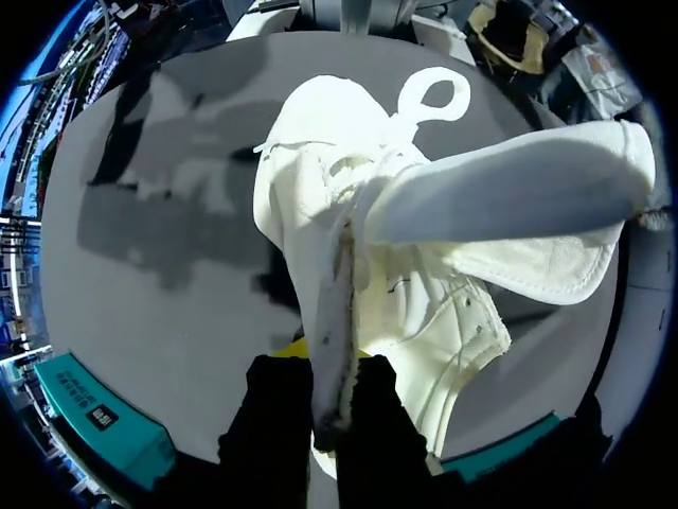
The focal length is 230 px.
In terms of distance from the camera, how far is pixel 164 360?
198 millimetres

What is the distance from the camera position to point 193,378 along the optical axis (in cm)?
19.8

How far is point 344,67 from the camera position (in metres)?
0.20

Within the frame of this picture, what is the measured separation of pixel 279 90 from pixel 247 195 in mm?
129

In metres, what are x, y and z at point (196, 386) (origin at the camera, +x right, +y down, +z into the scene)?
(-0.162, 0.159, 0.198)

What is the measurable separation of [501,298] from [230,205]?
12.09 inches

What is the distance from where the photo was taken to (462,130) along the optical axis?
7.78 inches

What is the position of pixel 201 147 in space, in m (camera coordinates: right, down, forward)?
(-0.143, -0.117, 0.197)

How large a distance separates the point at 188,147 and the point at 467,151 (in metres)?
0.32

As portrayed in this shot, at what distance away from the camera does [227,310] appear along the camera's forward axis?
19.8cm

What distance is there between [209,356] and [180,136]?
0.26 m

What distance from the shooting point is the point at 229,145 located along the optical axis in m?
0.20

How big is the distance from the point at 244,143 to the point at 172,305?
0.626 ft

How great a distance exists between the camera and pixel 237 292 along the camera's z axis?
198 mm

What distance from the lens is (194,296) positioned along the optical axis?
0.20m

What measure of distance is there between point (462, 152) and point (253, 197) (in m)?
0.22

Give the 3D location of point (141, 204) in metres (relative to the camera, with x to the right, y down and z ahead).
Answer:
(-0.235, -0.061, 0.197)

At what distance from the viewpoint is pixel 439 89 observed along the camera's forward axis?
0.647ft
